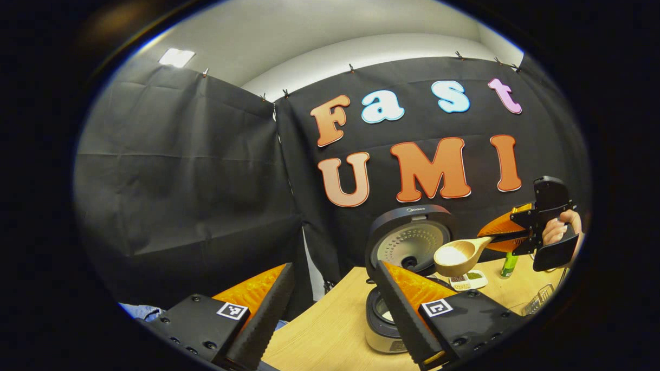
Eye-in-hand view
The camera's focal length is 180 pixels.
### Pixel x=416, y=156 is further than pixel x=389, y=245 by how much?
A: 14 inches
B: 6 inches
A

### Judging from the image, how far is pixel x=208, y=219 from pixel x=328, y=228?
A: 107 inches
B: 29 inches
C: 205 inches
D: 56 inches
B

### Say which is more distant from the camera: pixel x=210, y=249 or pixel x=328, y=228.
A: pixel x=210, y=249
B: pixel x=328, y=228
B

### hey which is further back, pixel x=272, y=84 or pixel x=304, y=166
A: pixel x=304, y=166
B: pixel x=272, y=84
B

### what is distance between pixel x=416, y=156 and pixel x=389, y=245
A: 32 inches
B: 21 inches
B

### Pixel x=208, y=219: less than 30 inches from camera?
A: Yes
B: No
A

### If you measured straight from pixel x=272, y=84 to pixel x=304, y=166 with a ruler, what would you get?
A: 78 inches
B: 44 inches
B

